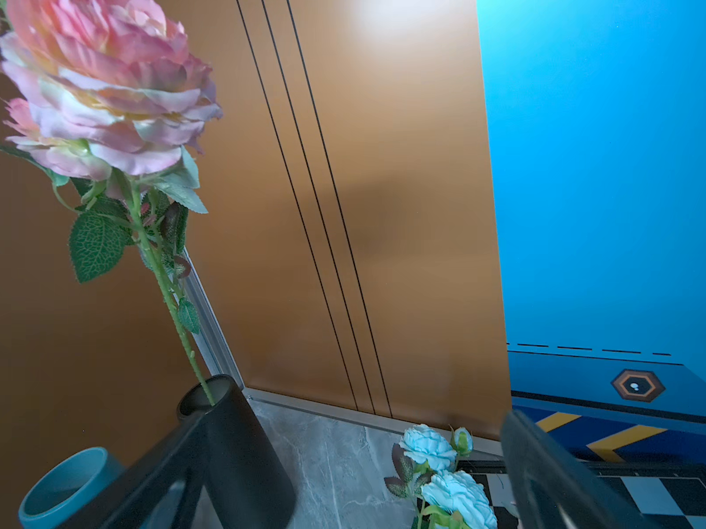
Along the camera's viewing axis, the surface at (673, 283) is 299 millimetres out.
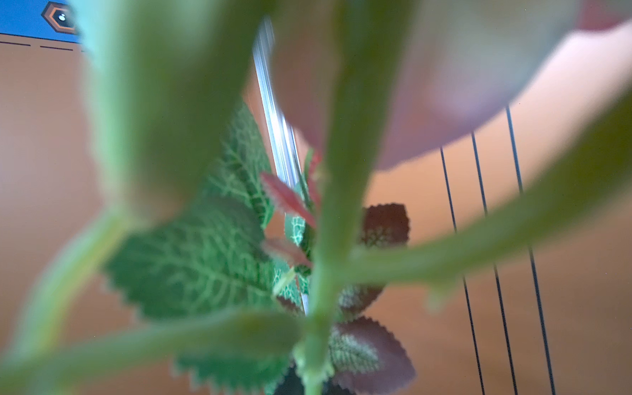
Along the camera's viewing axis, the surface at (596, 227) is 222 millimetres out.
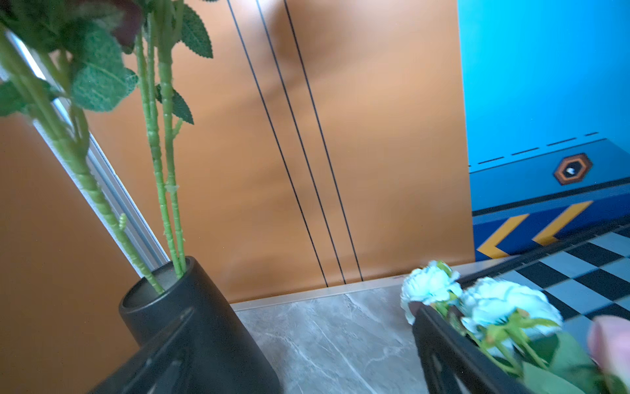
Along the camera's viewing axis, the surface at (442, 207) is 367 millimetres out.
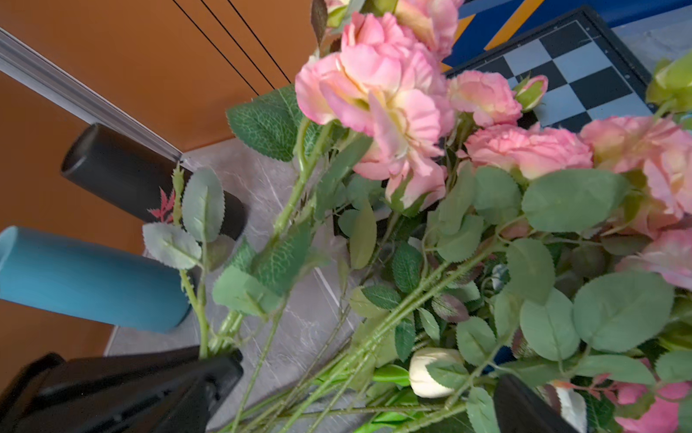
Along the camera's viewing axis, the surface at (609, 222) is 179 millimetres out.
